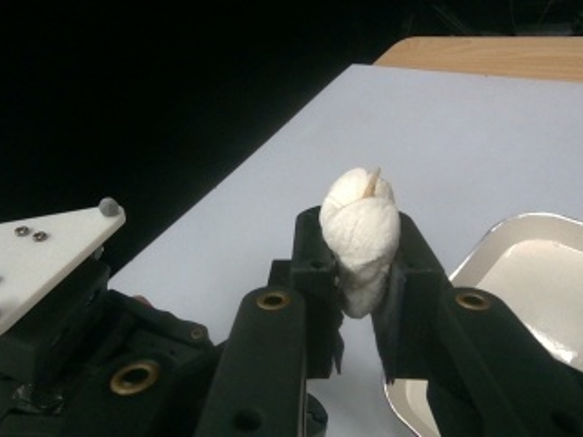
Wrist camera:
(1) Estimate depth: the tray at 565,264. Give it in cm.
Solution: 22.2cm.
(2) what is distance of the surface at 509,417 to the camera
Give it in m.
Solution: 0.046m.
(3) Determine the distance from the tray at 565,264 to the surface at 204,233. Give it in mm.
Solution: 326mm.
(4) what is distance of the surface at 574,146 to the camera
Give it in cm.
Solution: 27.4cm.
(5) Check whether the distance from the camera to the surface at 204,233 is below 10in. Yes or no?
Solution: No.
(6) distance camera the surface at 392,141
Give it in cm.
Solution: 37.9cm.
